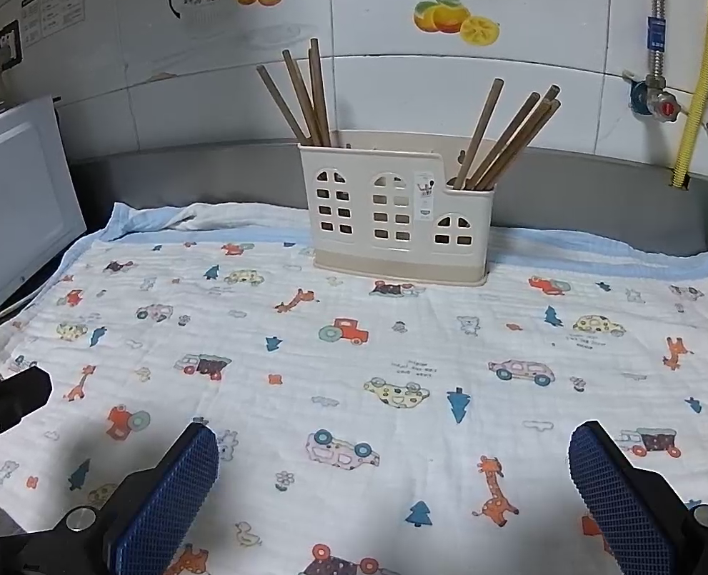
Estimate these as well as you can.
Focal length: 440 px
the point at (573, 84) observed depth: 17.3 in.
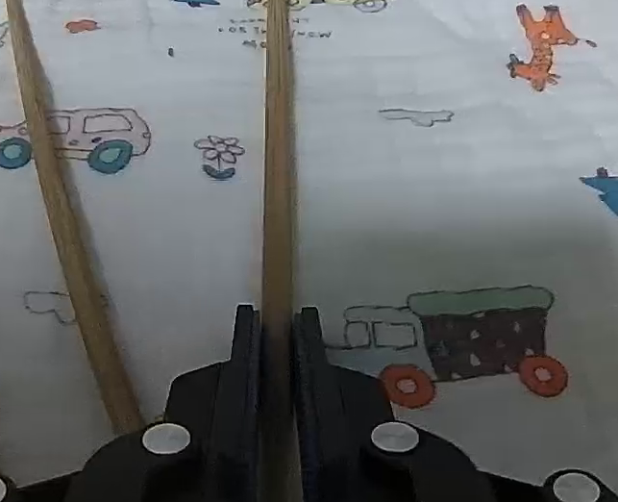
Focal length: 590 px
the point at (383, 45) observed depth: 7.4 in.
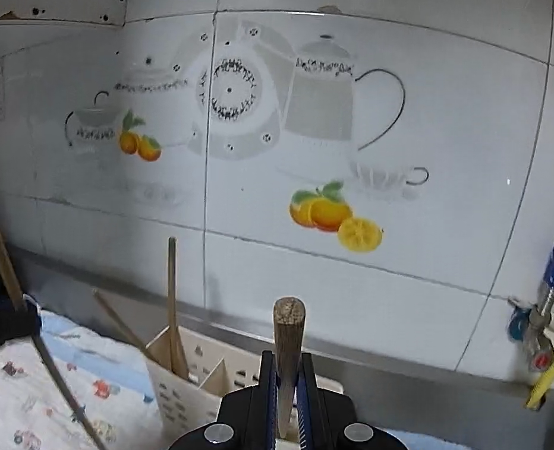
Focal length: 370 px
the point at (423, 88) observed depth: 11.9 in.
